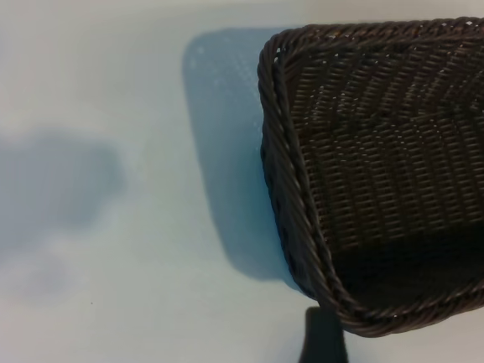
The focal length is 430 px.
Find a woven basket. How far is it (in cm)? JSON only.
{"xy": [391, 138], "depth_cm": 41.4}
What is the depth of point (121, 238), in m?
0.341
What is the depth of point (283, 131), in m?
0.296
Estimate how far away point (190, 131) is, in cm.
37.5
